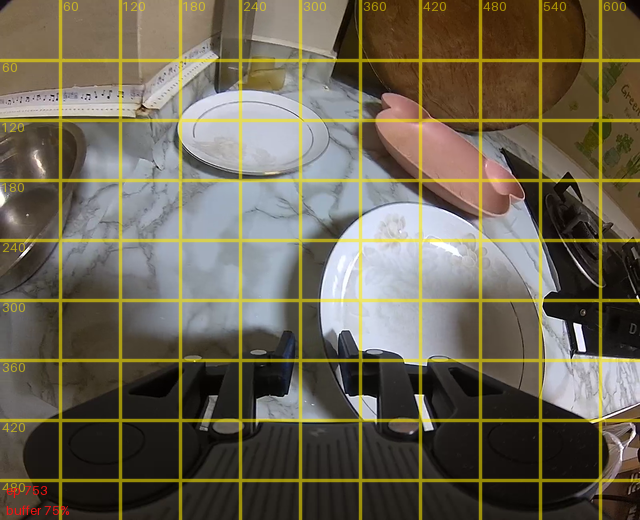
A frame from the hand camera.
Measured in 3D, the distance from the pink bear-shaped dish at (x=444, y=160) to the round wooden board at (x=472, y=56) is 18.1 cm.
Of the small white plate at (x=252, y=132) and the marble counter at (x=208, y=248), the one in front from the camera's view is the marble counter.
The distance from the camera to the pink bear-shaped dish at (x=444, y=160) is 36.2 cm.
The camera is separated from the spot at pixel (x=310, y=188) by 26.9 cm.
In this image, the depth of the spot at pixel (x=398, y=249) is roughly 21.7 cm.
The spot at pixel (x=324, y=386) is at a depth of 18.0 cm.
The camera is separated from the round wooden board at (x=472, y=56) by 31.4 cm.
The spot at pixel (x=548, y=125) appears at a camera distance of 47.8 cm.
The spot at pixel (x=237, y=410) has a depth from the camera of 6.6 cm.
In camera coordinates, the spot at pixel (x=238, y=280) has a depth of 20.3 cm.
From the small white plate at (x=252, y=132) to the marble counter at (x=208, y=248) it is 14.8 cm.
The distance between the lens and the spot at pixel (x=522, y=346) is 18.3 cm.
